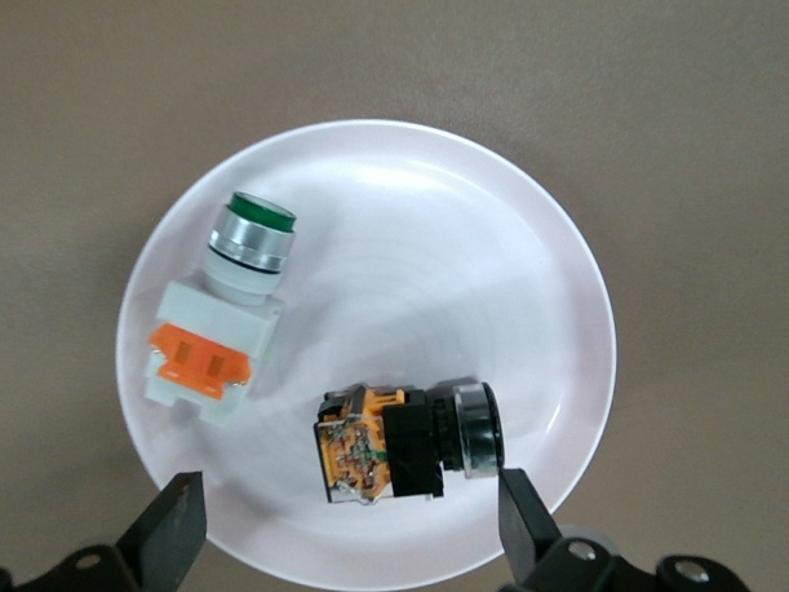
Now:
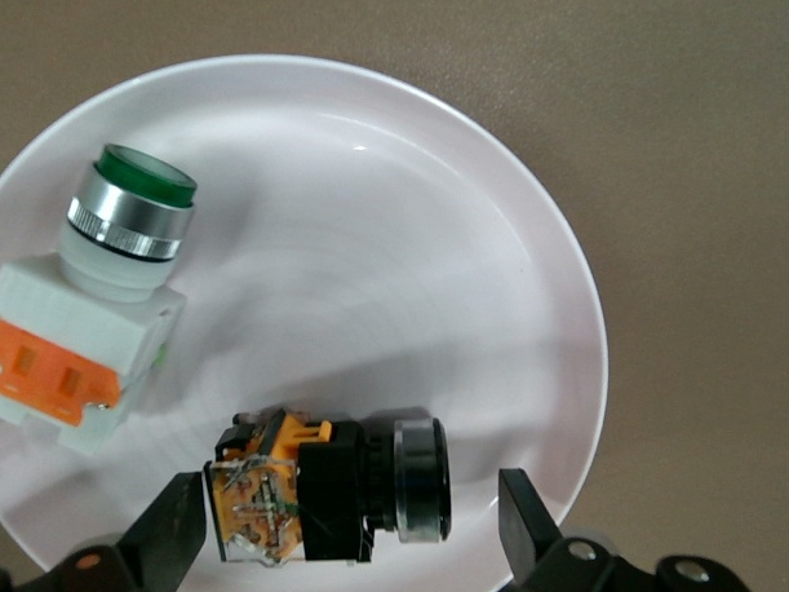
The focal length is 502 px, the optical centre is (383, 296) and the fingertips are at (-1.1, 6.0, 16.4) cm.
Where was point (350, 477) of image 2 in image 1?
[425, 427]
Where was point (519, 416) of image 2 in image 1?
[549, 379]
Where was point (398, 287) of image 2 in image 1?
[446, 283]
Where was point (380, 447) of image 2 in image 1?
[444, 406]
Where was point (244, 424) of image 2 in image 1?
[335, 398]
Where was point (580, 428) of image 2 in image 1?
[597, 383]
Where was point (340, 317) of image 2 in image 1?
[403, 309]
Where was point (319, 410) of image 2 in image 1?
[391, 384]
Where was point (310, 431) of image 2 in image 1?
[388, 398]
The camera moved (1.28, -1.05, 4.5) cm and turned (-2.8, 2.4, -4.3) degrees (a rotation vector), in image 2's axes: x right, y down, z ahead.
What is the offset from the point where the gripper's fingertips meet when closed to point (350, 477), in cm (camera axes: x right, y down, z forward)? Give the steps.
Same point in image 1: (425, 427)
Lens distortion: small
Without the rotation = (425, 427) rotated by (2.8, -2.4, 4.3) degrees = (395, 403)
Disparity in y = 403 - 477 = -74 px
Pixels from centre = 403 - 296 = 107 px
Depth = (focal length · move down - pixels from centre · move ahead) / disparity = (502 · (-1.05) - 107 · 4.5) / (-74) = (-527.1 - 481.5) / (-74) = -1008.6 / (-74) = 13.6 cm
Right of the camera = (x - centre x) · depth / focal length = (350 - 383) · 13.6 / 502 = -0.9 cm
Down from the camera = (y - centre y) · depth / focal length = (477 - 296) · 13.6 / 502 = 4.9 cm
From the fingertips = (right, down, depth) - fingertips = (-0.9, 4.9, 13.6) - (-1.1, 6.0, 16.4) = (0.2, -1.1, -2.8) cm
Is that point where the fingertips would close? maybe
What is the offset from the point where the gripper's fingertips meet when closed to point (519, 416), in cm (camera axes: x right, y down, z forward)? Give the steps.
Same point in image 1: (549, 379)
Lens distortion: small
Without the rotation = (549, 379) rotated by (2.8, -2.4, 4.3) degrees = (519, 364)
Disparity in y = 364 - 416 = -52 px
Pixels from centre = 364 - 296 = 68 px
Depth = (focal length · move down - pixels from centre · move ahead) / disparity = (502 · (-1.05) - 68 · 4.5) / (-52) = (-527.1 - 306) / (-52) = -833.1 / (-52) = 16.0 cm
Right of the camera = (x - centre x) · depth / focal length = (519 - 383) · 16.0 / 502 = 4.3 cm
Down from the camera = (y - centre y) · depth / focal length = (416 - 296) · 16.0 / 502 = 3.8 cm
From the fingertips = (right, down, depth) - fingertips = (4.3, 3.8, 16.0) - (-1.1, 6.0, 16.4) = (5.4, -2.2, -0.4) cm
Is that point where the fingertips would close? no
